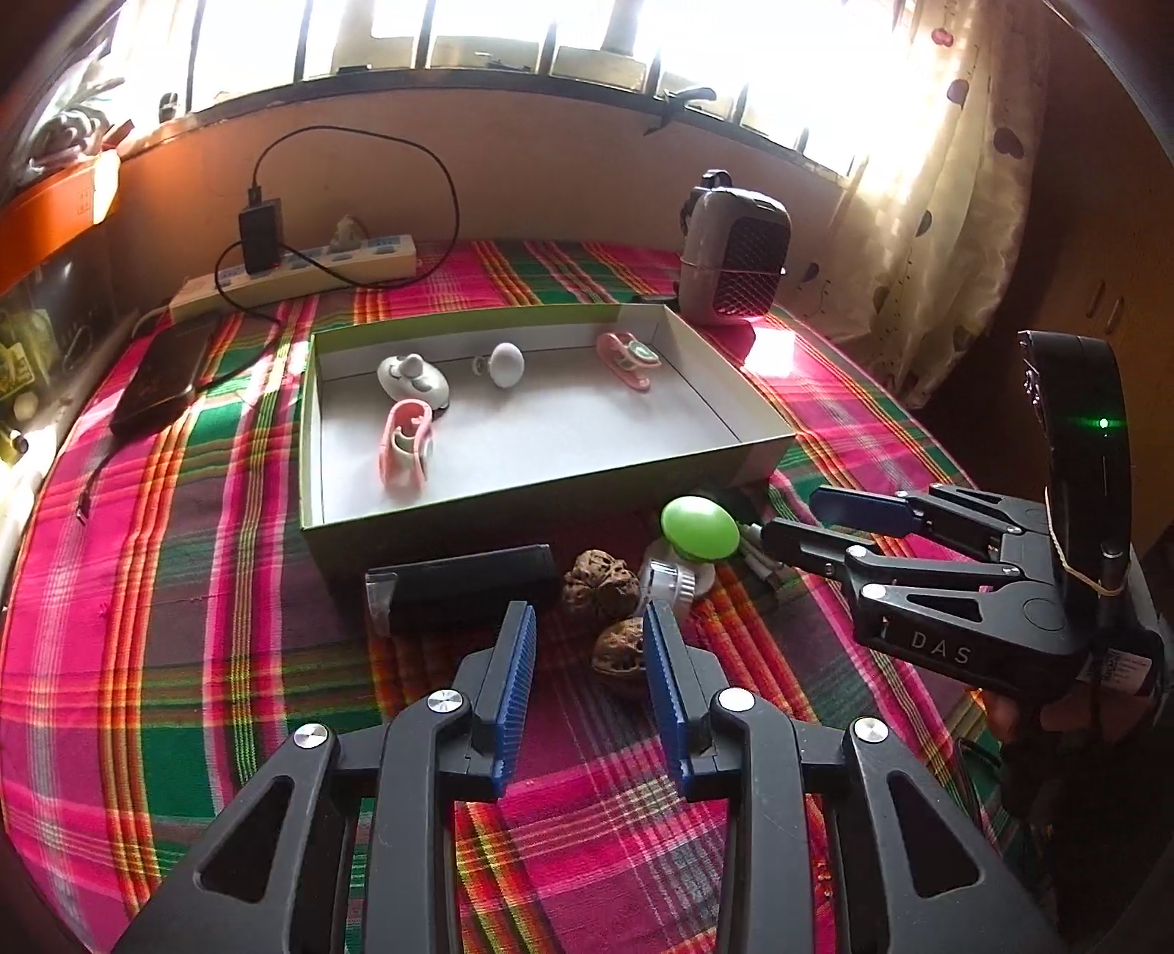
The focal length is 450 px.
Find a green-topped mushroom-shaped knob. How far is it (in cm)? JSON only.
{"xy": [703, 534], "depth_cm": 17.2}
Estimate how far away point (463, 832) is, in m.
0.111
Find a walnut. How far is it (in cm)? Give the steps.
Position in the image: (601, 591)
Edges: (563, 589), (639, 589)
Size in the image = 639 - 563 = 76 px
Real size ≈ 2.6 cm
Distance = focal length × real size / size in the image = 450 × 2.6 / 76 = 15.4 cm
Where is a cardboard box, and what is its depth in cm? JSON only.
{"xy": [564, 445], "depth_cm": 23.7}
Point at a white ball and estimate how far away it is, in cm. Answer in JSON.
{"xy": [507, 365], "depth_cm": 24.6}
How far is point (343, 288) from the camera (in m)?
0.336
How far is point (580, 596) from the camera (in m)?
0.152
